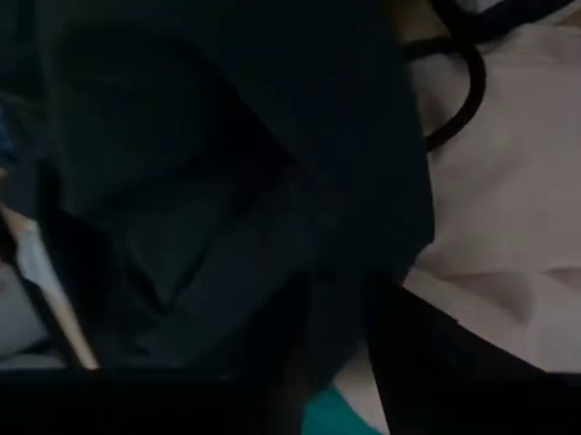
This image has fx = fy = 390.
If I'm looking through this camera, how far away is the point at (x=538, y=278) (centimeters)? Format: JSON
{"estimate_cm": 16.2}

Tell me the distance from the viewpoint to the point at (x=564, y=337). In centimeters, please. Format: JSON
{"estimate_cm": 16.3}

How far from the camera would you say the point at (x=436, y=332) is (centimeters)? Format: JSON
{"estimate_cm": 6.8}

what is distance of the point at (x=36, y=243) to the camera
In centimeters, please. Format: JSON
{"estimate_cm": 32.3}

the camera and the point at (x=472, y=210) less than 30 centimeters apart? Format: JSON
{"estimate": true}

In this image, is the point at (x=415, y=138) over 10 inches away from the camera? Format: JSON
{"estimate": false}

